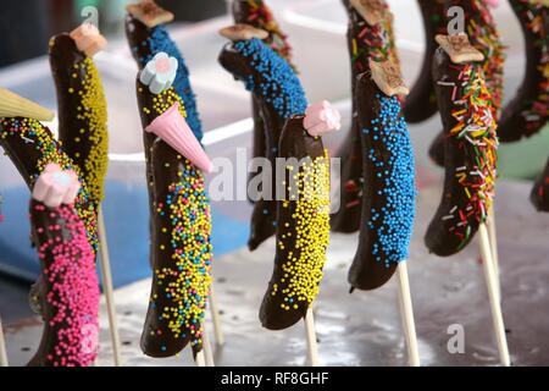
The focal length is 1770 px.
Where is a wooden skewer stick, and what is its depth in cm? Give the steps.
Location: (109, 290)
Edges: (99, 210), (118, 365)
Size in the image = √((118 − 99)² + (365 − 210)²) = 156 px
Actual size ≈ 12.7 cm
Distance from the camera = focal length × actual size / size in the image = 1770 × 12.7 / 156 = 144.1 cm
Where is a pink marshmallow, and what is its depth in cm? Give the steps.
Location: (179, 137)
Edges: (160, 115), (211, 170)
Size in the image = √((211 − 160)² + (170 − 115)²) = 75 px
Actual size ≈ 5.1 cm
Distance from the camera = focal length × actual size / size in the image = 1770 × 5.1 / 75 = 120.4 cm
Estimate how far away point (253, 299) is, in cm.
165.1
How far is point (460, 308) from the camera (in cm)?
159.9
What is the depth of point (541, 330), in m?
1.537
